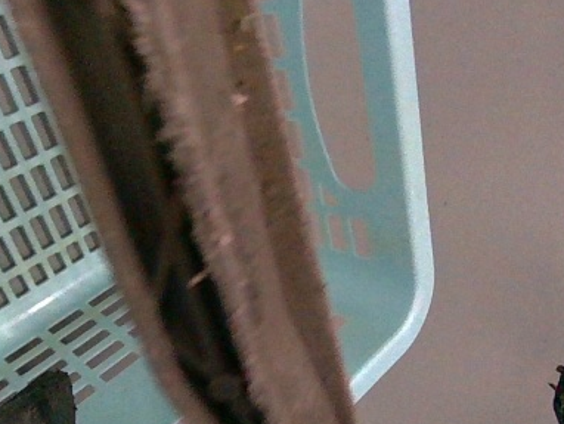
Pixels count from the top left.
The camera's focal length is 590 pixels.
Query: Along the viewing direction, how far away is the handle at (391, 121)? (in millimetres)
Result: 288
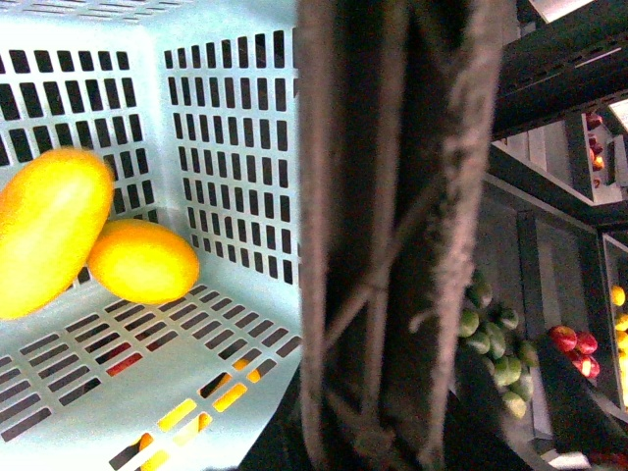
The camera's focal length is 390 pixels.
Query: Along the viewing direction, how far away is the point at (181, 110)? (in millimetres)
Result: 295
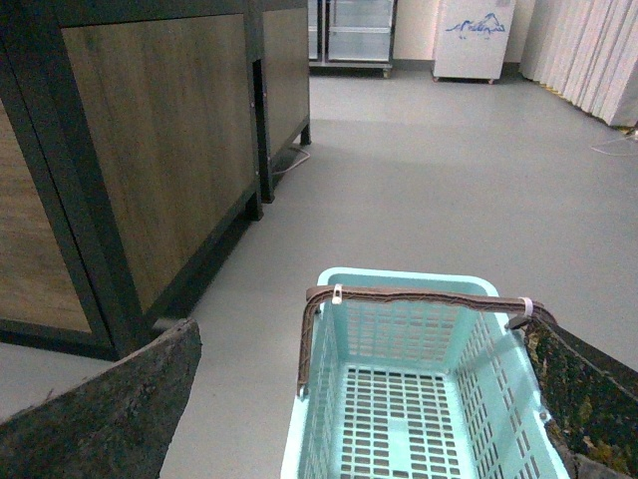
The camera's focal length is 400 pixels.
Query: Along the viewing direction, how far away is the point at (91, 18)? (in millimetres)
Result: 520
